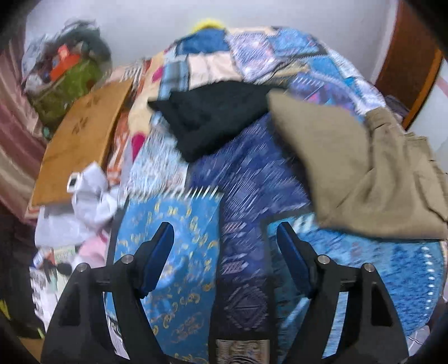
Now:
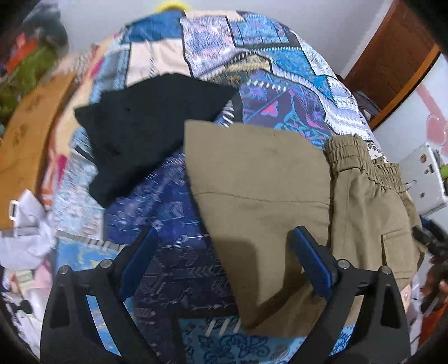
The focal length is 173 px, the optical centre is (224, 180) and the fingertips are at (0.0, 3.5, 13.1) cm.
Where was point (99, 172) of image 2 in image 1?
[178, 141]
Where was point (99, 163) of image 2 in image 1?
[178, 136]
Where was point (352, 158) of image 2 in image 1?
[383, 119]
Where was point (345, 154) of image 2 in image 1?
[378, 117]
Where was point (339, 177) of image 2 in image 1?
[376, 132]
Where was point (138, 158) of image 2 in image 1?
[221, 127]
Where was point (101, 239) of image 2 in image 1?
[184, 188]
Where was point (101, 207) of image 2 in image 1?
[185, 164]
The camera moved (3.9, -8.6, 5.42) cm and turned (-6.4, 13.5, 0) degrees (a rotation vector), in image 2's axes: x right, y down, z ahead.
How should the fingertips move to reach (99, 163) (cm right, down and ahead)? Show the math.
Match in image 1: (178, 136)
Lens distortion: large, but it has little effect on this depth
With the camera's turn undone = (178, 136) rotated by (6.4, -13.5, 0) degrees = (128, 109)
Disparity in y = 109 - 163 = -54 px
Pixels from centre = 109 - 180 = -71 px
Depth = (focal length × move down - pixels from centre × move ahead) / disparity = (173 × (-8.6) - (-71) × 5.42) / (-54) = (-1487.8 - (-384.82)) / (-54) = -1102.98 / (-54) = 20.4 cm
Right of the camera ≈ -18.5 cm
Down from the camera ≈ -2.5 cm
Offset = (right, down, depth) - fingertips = (-18.5, -2.5, 20.4) - (0.0, 3.5, 13.1) = (-18.5, -6.0, 7.3) cm
If I closed now, would that point be between the fingertips? no
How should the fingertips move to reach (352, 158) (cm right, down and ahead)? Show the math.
Match in image 1: (383, 119)
Lens distortion: too large to triangulate
Estimated depth ≈ 13.8 cm
Right of the camera ≈ 12.9 cm
Down from the camera ≈ -2.2 cm
Offset = (right, down, depth) - fingertips = (12.9, -2.2, 13.8) - (0.0, 3.5, 13.1) = (12.9, -5.7, 0.7) cm
If I closed now, would that point be between the fingertips? no
